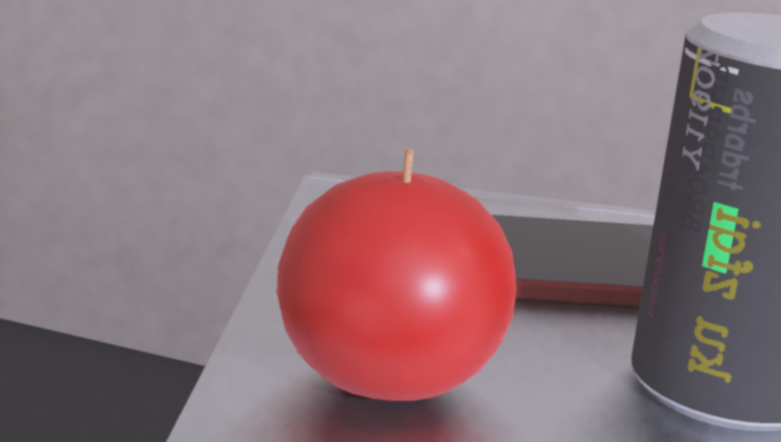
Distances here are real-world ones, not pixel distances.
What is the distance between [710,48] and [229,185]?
2713mm

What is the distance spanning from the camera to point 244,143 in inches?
118.45

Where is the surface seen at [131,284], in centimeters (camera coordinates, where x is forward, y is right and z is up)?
(322.8, -64.4, -15.7)

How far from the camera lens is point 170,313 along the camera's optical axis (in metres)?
3.218

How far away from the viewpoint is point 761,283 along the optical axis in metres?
0.391

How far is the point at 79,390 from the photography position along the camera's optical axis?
10.045 feet

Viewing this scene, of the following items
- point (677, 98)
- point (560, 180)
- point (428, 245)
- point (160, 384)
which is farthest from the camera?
point (160, 384)

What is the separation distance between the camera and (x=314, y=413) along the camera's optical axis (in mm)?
398

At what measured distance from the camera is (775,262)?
388mm

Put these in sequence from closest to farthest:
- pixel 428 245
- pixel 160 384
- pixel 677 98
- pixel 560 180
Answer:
pixel 428 245 → pixel 677 98 → pixel 560 180 → pixel 160 384

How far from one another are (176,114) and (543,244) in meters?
2.587

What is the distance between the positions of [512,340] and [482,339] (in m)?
0.076

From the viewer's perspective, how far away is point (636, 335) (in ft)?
1.425

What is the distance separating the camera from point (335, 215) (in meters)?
0.386

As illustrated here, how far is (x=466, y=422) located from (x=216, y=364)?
0.084 meters

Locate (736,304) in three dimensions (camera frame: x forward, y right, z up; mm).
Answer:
(395, 105, -25)

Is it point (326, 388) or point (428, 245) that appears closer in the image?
point (428, 245)

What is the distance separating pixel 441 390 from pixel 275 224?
2.669m

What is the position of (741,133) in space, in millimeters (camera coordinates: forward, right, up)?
(380, 103, 26)

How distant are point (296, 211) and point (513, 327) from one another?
5.26 inches

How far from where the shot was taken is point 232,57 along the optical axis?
295.0cm

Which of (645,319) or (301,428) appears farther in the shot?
(645,319)

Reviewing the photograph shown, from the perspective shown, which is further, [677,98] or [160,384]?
[160,384]
